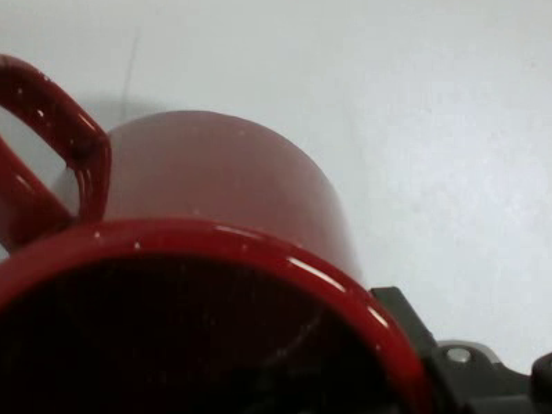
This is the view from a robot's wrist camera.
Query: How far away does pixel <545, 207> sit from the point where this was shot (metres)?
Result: 0.296
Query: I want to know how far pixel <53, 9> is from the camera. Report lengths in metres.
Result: 0.267
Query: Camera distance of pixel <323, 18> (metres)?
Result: 0.279
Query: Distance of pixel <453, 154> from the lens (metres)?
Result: 0.290
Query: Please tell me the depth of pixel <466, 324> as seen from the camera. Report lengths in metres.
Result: 0.296
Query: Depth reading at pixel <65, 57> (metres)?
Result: 0.269
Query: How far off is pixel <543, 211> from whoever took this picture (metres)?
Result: 0.296
